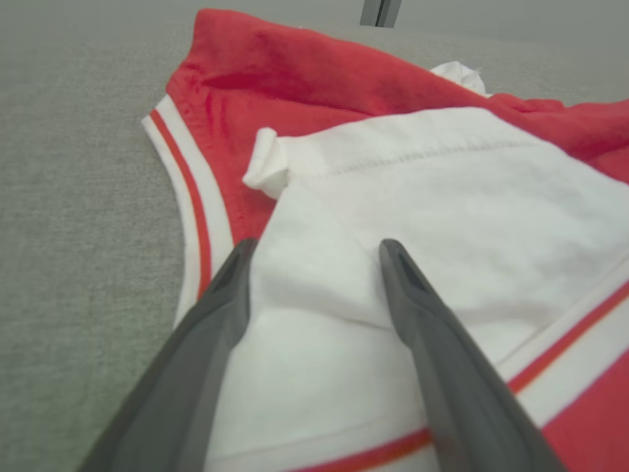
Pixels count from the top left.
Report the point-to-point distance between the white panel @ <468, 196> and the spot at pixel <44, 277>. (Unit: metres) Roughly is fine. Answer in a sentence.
The distance from the white panel @ <468, 196> to the spot at pixel <44, 277> is 0.13 meters.
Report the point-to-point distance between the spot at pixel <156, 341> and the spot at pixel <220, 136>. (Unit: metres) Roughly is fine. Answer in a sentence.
The distance from the spot at pixel <156, 341> to the spot at pixel <220, 136> is 0.08 meters.
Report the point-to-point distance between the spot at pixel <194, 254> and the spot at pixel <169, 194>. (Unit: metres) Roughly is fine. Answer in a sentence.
The distance from the spot at pixel <194, 254> to the spot at pixel <169, 194> is 0.03 meters.
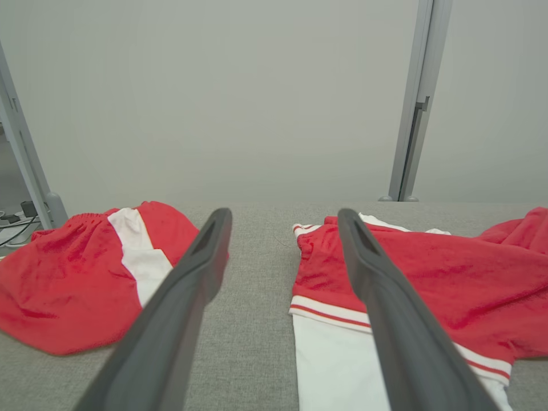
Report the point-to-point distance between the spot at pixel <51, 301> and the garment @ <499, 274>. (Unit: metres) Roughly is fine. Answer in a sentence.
The distance from the spot at pixel <51, 301> to the garment @ <499, 274> is 0.40 meters.
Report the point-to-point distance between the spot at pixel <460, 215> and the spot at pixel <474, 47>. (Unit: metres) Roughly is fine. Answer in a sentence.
The distance from the spot at pixel <460, 215> to the spot at pixel <474, 47> is 0.43 meters.
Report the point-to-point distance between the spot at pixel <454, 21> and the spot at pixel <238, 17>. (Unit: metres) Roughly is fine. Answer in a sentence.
The distance from the spot at pixel <454, 21> to the spot at pixel <238, 17> is 0.46 meters.
